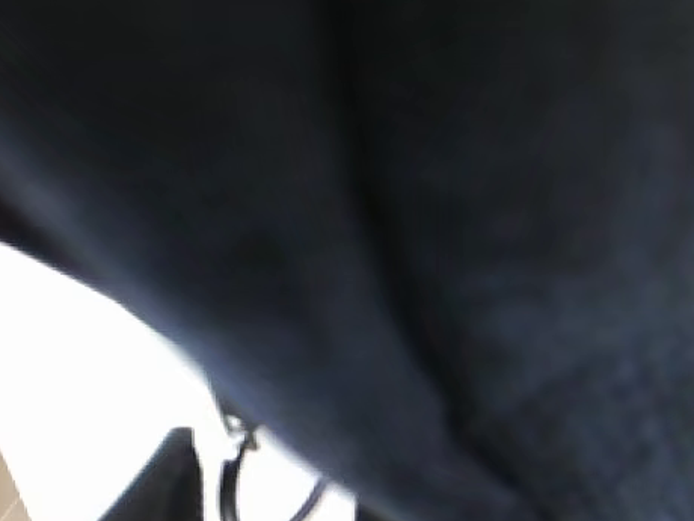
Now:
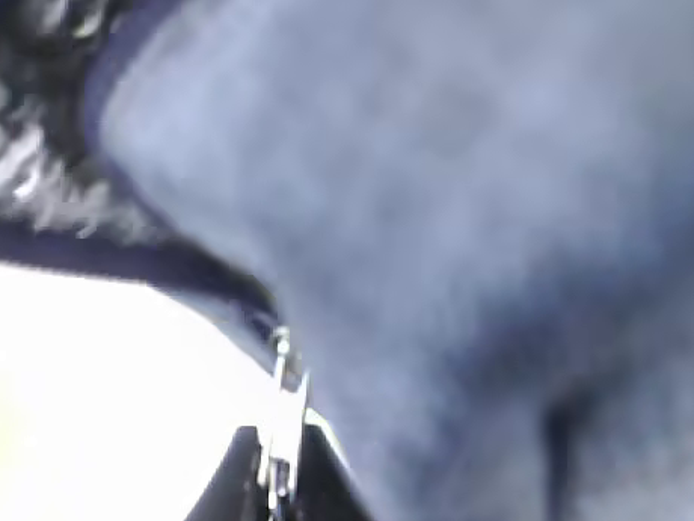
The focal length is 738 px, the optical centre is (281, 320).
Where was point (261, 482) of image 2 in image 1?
moved
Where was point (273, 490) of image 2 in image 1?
moved
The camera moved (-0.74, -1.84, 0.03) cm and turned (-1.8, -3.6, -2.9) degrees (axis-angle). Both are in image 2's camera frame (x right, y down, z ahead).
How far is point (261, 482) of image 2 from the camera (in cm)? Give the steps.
Match in image 1: it moved, so can't triangulate
Depth ≈ 9.7 cm
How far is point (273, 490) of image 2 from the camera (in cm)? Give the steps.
Match in image 1: it moved, so can't triangulate
Depth ≈ 9.7 cm
